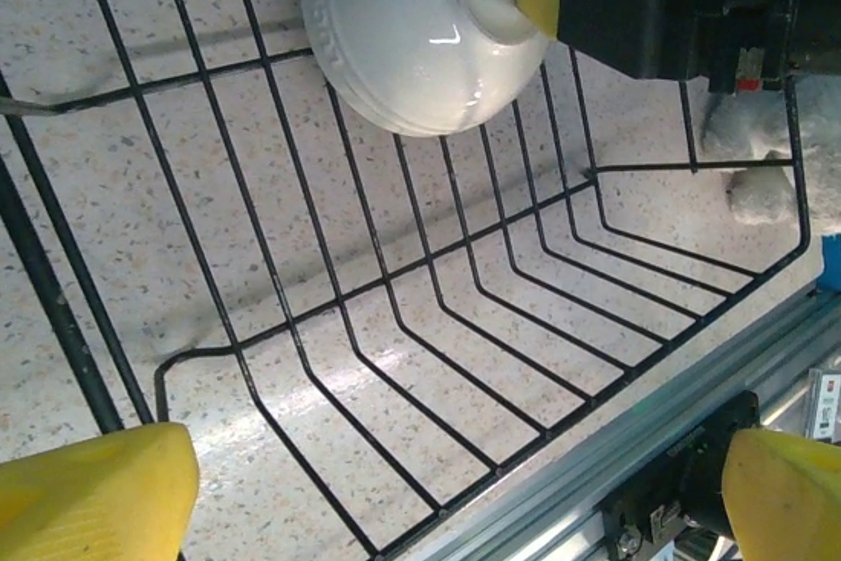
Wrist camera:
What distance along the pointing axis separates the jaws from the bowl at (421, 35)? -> Along the gripper's pointing direction, the bowl at (421, 35) lies ahead of the fingertips by 164 mm.
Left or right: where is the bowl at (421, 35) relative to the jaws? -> To reach the bowl at (421, 35), the hand has to go left.
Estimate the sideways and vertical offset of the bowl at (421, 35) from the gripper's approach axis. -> The in-plane displacement from the gripper axis to the bowl at (421, 35) amounts to 15 mm left and 40 mm up.
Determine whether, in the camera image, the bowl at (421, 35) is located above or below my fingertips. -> The bowl at (421, 35) appears above the fingertips in the camera image.
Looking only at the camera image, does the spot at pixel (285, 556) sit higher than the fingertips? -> No.
